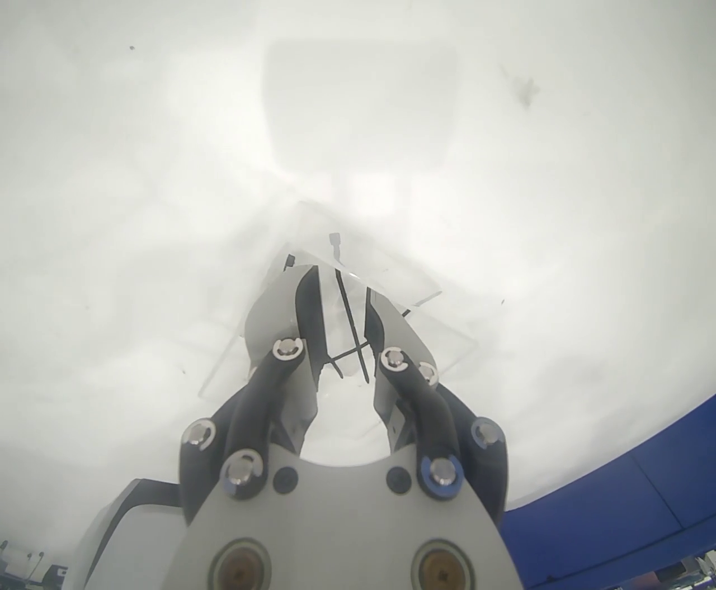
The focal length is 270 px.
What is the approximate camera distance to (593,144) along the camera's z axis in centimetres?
11.2

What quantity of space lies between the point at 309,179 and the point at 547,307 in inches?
6.44

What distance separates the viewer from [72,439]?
0.214 meters

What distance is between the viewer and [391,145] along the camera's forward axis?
0.355 ft

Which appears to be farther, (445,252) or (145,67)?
(445,252)

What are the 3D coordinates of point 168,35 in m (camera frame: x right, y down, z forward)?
(-0.061, -0.088, 0.082)

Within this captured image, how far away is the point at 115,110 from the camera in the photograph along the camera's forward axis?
0.093 metres

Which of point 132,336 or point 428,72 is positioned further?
point 132,336

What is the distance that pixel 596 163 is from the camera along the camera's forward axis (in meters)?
0.117

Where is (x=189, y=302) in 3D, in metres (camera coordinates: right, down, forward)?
(-0.086, 0.004, 0.144)

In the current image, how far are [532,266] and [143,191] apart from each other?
0.197m

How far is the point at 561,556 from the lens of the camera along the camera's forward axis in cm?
39.5

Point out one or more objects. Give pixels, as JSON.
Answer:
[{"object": "zip tie", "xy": [348, 311]}, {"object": "clear sheet", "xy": [430, 328]}]

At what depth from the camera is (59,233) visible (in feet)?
0.381

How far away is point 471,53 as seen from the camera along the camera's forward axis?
92mm

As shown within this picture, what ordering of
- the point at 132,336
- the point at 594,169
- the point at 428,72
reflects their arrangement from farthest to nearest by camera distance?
the point at 132,336 > the point at 594,169 > the point at 428,72

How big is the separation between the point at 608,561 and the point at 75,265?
2.347ft

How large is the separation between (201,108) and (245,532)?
0.130 m
